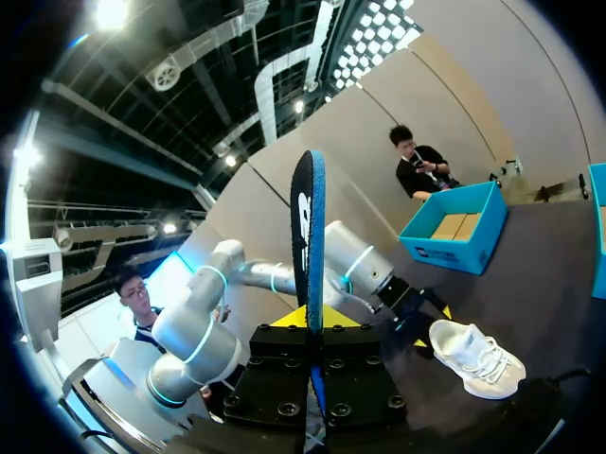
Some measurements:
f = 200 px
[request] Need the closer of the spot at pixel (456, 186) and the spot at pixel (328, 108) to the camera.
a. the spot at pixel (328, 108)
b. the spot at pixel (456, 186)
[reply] b
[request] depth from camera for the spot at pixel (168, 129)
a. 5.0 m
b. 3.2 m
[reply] b
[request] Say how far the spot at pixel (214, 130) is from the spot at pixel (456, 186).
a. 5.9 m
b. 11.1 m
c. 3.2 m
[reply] a
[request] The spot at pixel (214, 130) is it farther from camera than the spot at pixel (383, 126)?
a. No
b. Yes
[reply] b
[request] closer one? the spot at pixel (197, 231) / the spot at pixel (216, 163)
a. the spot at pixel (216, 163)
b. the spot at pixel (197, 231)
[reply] b
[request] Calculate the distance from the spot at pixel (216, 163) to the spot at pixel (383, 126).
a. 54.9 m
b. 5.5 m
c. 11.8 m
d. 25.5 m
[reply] b
